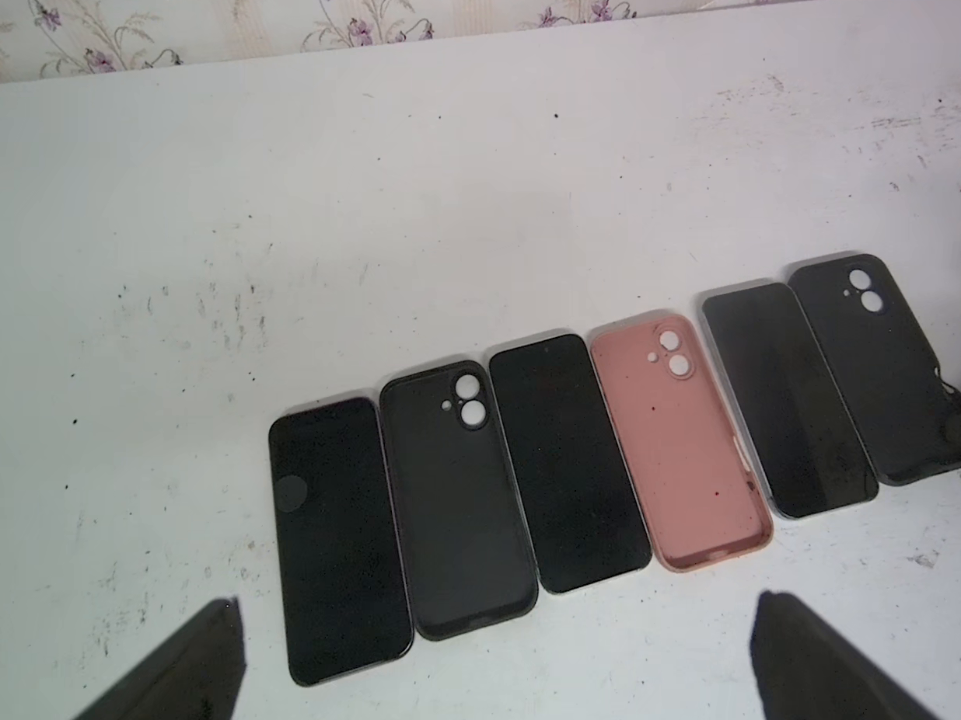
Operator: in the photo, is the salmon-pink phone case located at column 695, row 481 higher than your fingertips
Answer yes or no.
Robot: Yes.
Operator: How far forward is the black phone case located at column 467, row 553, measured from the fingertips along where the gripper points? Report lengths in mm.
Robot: Approximately 164 millimetres.
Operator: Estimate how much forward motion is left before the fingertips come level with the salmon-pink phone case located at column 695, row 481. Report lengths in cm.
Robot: Approximately 19.7 centimetres.
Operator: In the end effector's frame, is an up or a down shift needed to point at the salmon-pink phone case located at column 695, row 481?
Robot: Down.
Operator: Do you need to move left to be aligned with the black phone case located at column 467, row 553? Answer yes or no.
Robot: Yes.
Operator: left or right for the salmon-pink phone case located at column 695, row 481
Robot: Right.
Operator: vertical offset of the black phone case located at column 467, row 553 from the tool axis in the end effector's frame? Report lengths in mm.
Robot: Down 167 millimetres.
